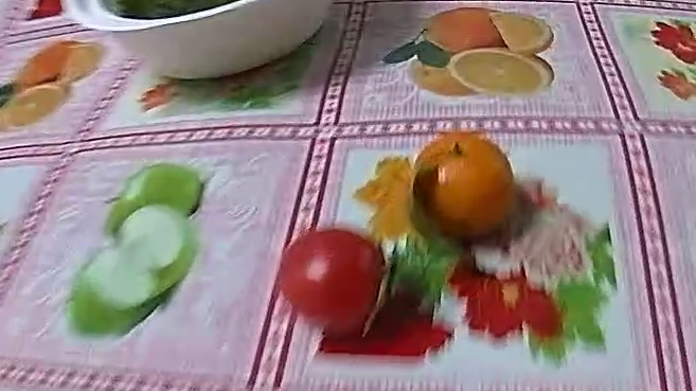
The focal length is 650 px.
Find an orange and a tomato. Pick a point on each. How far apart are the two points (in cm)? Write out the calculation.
Orange: at (462, 179), depth: about 19.2 cm
Tomato: at (333, 269), depth: about 18.6 cm
Difference in the image plane: about 5.0 cm
Depth difference = 19.2 - 18.6 = 0.6 cm
Straight-line distance = sqrt(difference in the image plane^2 + depth difference^2) = sqrt(5.0^2 + 0.6^2) = 5.0 cm
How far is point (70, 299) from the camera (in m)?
0.238
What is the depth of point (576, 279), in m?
0.189
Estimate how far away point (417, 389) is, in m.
0.181
